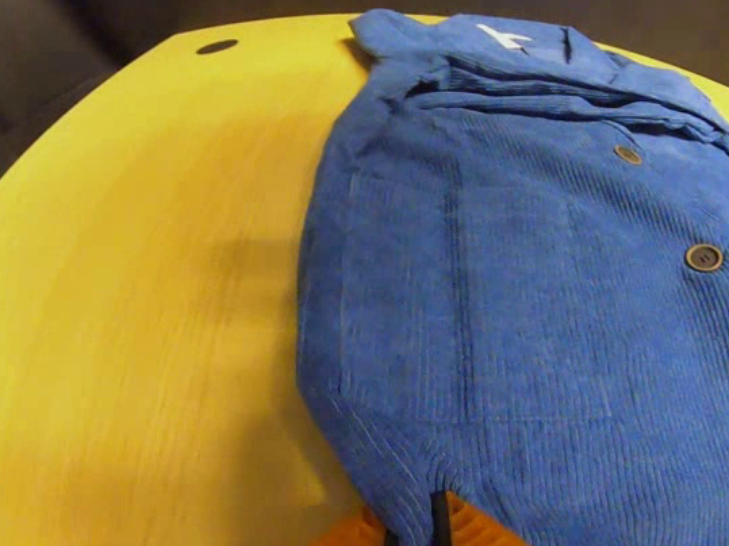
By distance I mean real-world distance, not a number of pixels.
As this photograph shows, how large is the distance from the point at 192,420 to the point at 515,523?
13.5 centimetres

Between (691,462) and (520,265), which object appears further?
(520,265)

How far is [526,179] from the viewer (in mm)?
229

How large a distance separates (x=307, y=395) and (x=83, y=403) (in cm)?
12.0

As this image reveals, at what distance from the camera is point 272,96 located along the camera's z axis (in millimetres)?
335

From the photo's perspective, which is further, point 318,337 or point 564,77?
point 564,77

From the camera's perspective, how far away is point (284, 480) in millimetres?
143

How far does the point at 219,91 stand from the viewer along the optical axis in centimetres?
35.9

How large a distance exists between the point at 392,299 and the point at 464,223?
61mm

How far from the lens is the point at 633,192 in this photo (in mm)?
212

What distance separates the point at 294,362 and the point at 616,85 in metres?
0.323

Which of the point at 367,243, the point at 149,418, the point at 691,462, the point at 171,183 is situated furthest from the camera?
the point at 171,183

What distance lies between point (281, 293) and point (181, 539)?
0.130m

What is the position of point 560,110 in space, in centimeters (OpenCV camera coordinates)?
(13.3, -14.1, 26.9)

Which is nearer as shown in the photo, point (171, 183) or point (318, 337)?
point (318, 337)

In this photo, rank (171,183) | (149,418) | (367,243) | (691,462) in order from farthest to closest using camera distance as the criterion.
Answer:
1. (171,183)
2. (367,243)
3. (149,418)
4. (691,462)

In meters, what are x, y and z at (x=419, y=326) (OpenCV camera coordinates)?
(0.022, 0.024, 0.173)

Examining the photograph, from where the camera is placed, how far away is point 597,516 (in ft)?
0.364

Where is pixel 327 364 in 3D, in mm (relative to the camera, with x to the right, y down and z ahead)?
(-14, 39, 162)

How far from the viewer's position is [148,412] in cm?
16.4

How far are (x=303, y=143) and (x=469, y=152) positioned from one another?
4.28 inches

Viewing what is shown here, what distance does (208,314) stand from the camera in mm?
195

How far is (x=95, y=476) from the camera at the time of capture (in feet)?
0.481
